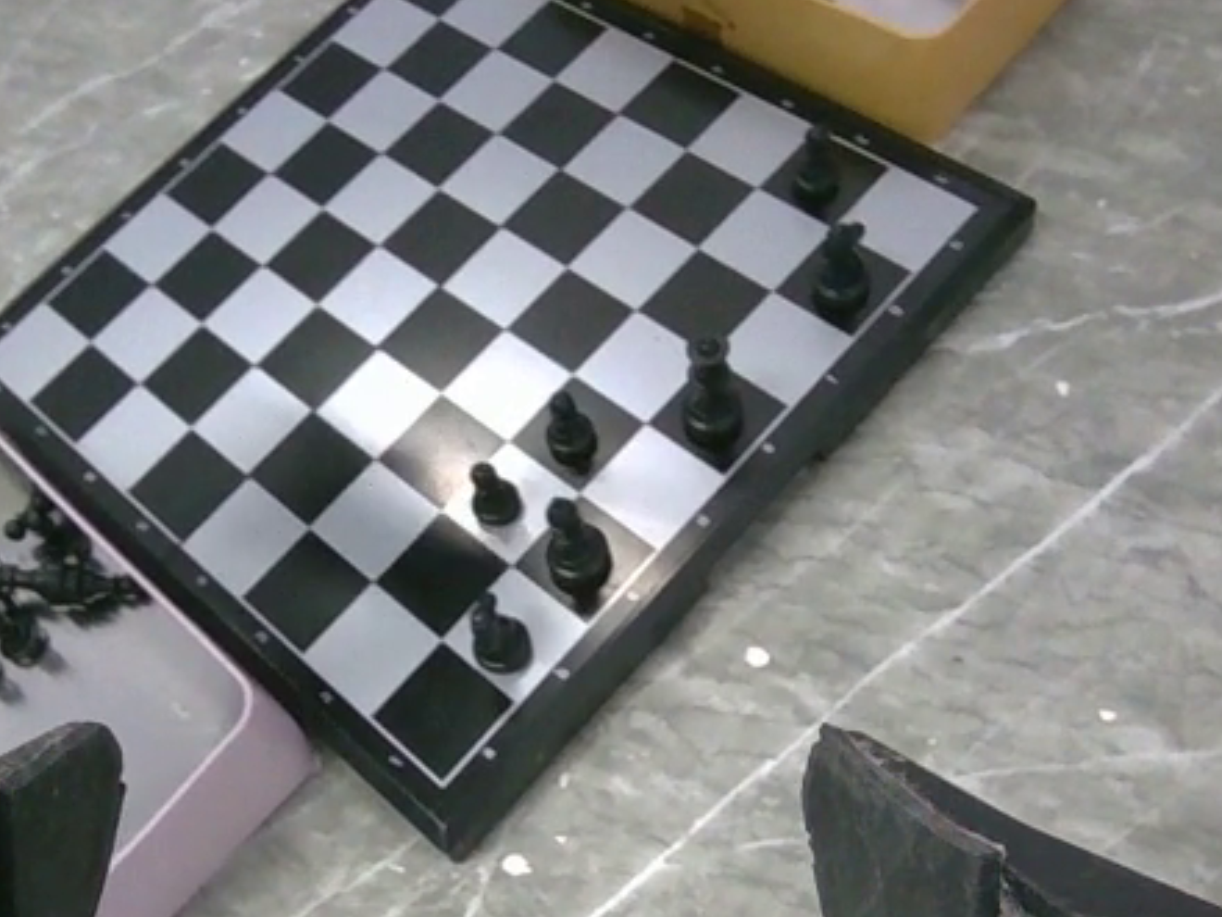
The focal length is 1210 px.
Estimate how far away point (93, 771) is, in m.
0.143
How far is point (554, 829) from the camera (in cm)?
35.4
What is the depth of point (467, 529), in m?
0.381
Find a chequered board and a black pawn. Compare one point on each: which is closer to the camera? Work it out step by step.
Chequered board: at (479, 212), depth: about 43.3 cm
Black pawn: at (504, 643), depth: about 35.2 cm
Compare the depths: 35.2 < 43.3
Closer to the camera: black pawn
